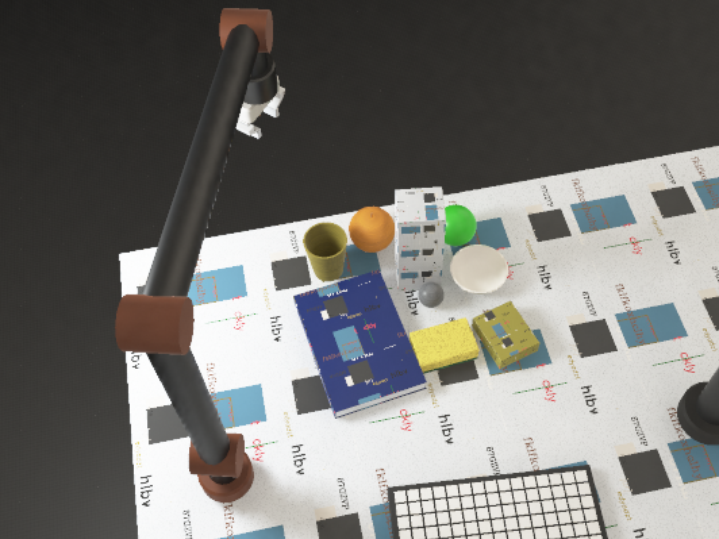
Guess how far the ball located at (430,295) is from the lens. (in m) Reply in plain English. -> Maybe 1.45 m.
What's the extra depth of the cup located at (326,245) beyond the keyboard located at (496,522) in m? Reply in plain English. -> by 0.24 m
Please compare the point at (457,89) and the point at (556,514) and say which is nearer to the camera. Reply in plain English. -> Looks like the point at (556,514).
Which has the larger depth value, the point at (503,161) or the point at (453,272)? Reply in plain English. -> Looks like the point at (503,161).
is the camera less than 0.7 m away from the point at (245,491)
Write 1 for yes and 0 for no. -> 0
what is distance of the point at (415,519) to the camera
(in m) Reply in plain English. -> 1.28 m or so.
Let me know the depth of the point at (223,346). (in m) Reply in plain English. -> I'd estimate 1.46 m.
